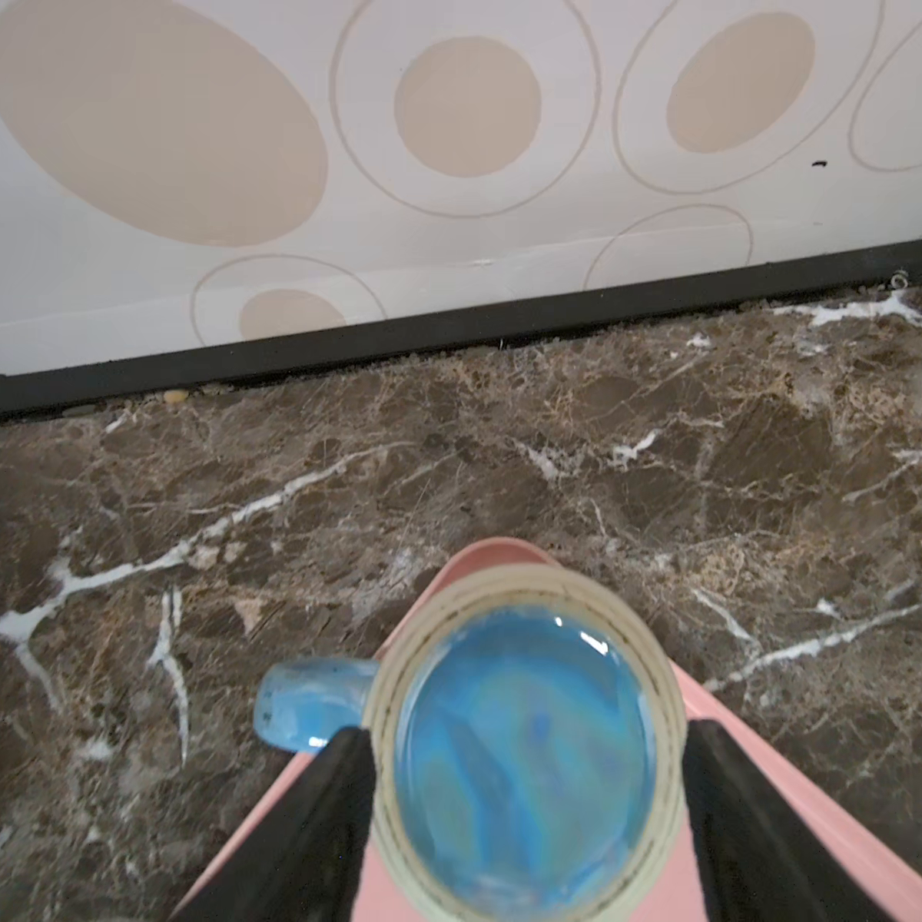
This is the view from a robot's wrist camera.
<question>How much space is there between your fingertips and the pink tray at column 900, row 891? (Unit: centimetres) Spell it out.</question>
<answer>twenty-three centimetres</answer>
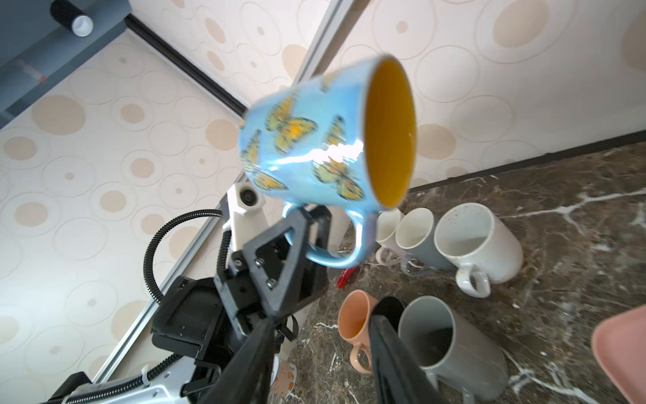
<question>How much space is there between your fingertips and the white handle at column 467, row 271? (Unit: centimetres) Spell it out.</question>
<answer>twenty-nine centimetres</answer>
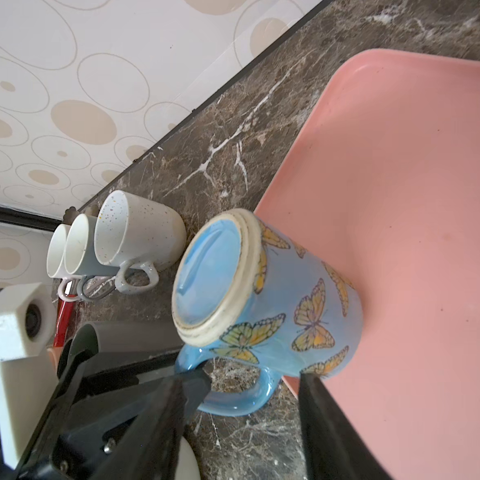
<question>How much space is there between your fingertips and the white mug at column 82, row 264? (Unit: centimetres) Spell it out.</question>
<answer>thirty-five centimetres</answer>
